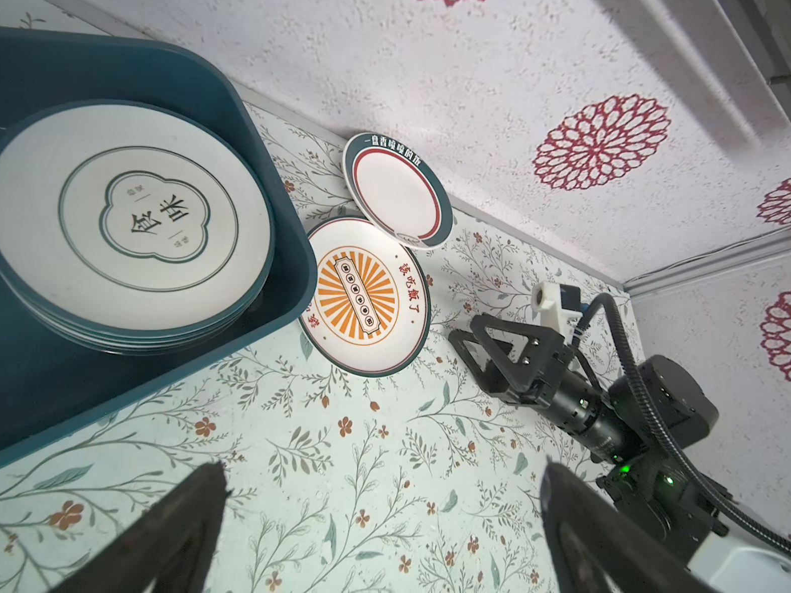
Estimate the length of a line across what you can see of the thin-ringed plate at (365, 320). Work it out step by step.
Physical size ≈ 17.2 cm
Edges: (359, 374), (375, 225)
Apparent size = √((375 − 359)² + (374 − 225)²) = 150 px
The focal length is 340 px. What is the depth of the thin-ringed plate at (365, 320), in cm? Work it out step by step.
Depth = focal length × physical size / apparent size = 340 × 17.2 / 150 = 39.0 cm
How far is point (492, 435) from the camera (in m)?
0.437
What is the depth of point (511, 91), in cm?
42.6
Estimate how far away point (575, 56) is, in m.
0.386
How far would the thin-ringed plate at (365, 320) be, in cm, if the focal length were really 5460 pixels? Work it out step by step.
Depth = focal length × physical size / apparent size = 5460 × 17.2 / 150 = 626.1 cm
